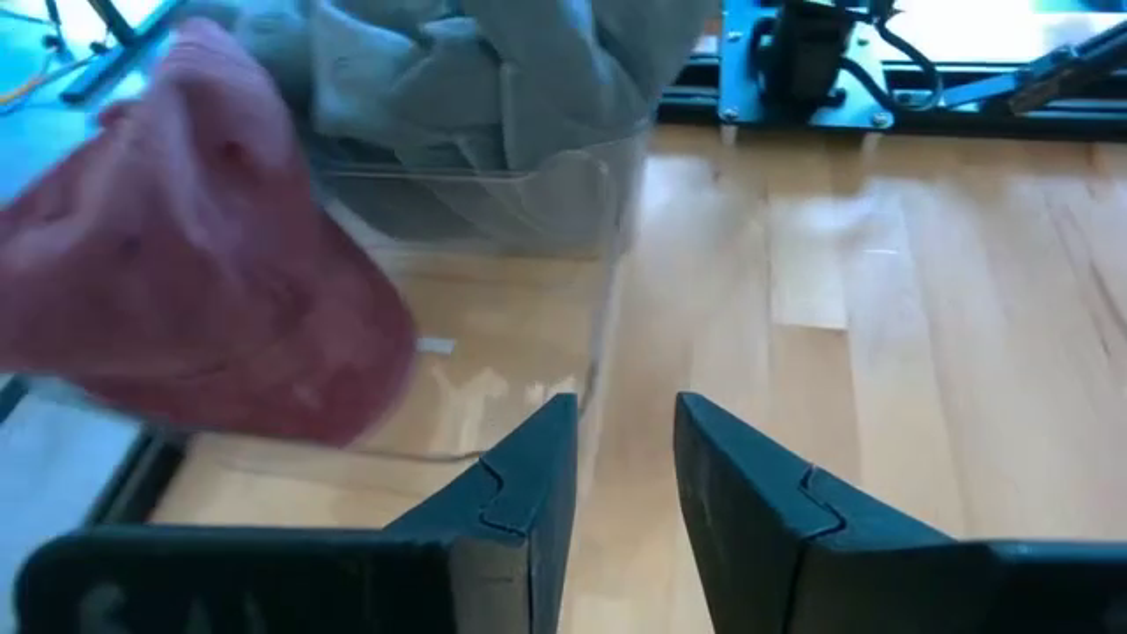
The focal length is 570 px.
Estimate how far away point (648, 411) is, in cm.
33.2
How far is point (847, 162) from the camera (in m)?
0.433
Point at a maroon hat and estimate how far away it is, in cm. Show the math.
Pixel: (198, 300)
Opposite edges: (68, 156), (354, 438)
Apparent size = sqrt((354 - 68)^2 + (438 - 156)^2) = 402 px
Real size: about 18.5 cm
Distance = focal length * real size / apparent size = 570 * 18.5 / 402 = 26.2 cm
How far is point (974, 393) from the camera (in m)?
0.321
